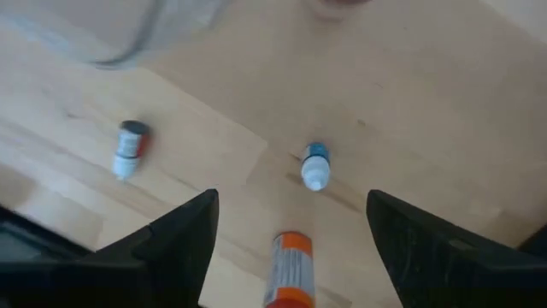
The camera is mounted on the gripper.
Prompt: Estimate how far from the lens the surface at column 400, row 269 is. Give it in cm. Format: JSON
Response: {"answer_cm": 8.7}

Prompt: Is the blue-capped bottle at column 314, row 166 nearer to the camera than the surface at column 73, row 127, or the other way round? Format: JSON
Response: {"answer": "blue-capped bottle at column 314, row 166"}

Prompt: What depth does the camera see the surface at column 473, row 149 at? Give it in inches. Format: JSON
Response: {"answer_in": 7.5}

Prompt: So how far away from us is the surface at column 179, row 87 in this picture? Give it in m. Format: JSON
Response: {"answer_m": 0.197}

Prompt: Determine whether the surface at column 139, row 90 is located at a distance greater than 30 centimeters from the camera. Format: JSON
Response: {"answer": false}

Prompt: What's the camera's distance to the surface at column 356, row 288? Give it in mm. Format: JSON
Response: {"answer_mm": 245}

